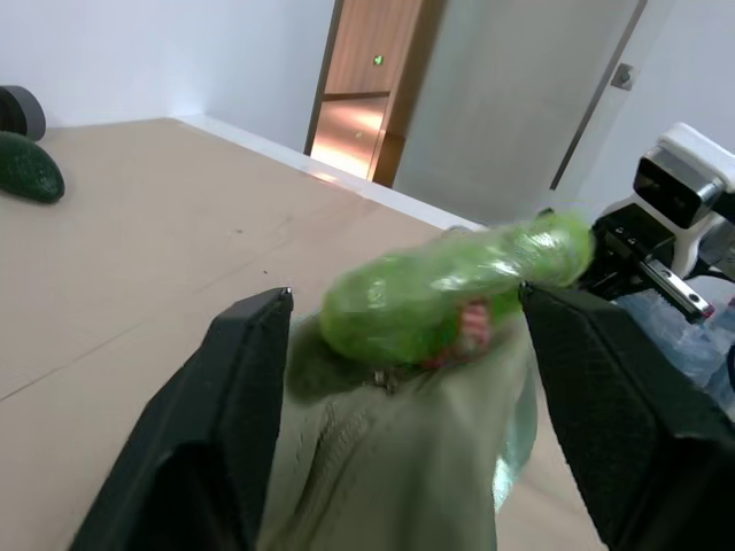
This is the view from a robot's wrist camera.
Question: Compute the depth of the point at column 2, row 364 in camera coordinates. A rough figure will do.
Answer: 27 centimeters

Question: Between the point at column 353, row 311 and the point at column 277, row 167, what's closest to the camera?
Answer: the point at column 353, row 311

Question: depth from camera for the point at column 121, row 312
A rough figure will do.
Answer: 33 centimeters

Question: In this picture, how far from the camera is the point at column 306, row 232? A rough figure will do.
Answer: 54 centimeters

Question: I need to know if the point at column 380, row 300 is closer than 20 centimeters to the camera. Return a boolean.
Answer: true

